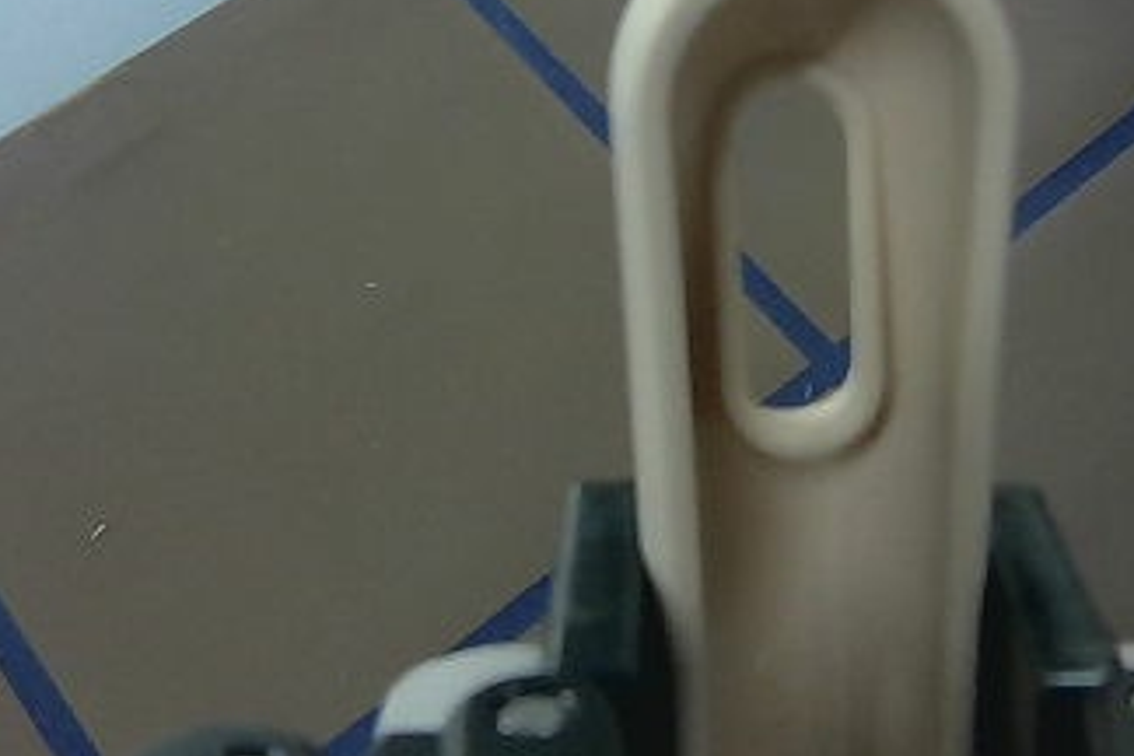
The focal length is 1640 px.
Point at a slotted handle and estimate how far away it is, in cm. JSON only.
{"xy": [810, 533], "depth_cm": 14.5}
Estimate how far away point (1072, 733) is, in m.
0.116
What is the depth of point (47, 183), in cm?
53.7
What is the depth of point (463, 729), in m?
0.107
